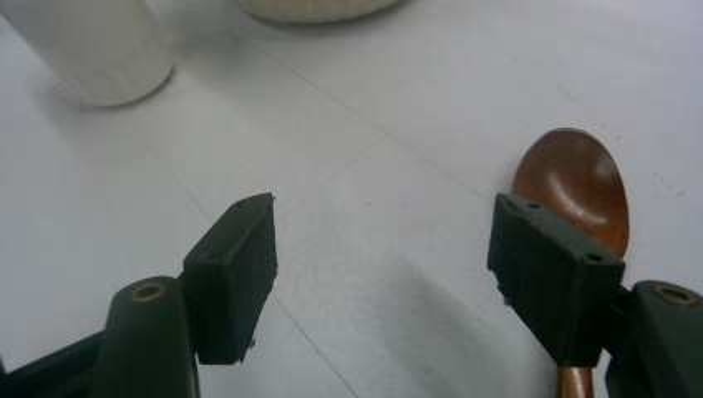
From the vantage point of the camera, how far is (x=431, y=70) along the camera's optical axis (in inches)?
8.29

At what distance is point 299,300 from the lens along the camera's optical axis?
5.53 inches

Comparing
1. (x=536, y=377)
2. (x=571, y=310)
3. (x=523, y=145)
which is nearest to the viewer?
(x=571, y=310)

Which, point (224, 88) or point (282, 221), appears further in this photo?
point (224, 88)

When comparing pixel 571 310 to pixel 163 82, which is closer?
pixel 571 310

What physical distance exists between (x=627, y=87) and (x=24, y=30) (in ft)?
1.000

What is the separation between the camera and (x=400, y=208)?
0.160 m

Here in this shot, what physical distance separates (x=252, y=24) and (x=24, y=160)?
162 mm

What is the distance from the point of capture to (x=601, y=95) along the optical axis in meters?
0.189

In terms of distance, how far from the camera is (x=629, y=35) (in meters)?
0.214

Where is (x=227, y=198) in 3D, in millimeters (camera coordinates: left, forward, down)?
(58, 171, 0)

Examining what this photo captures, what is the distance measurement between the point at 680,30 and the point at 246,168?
0.263 metres

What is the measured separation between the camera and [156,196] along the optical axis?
0.176 meters

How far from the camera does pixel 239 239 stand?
0.076 meters

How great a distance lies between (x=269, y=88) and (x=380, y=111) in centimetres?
7.0

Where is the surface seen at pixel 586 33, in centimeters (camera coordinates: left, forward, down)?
(-14.3, 21.8, -10.0)

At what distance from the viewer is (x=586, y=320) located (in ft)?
0.223

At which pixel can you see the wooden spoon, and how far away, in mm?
[582, 186], 138 mm
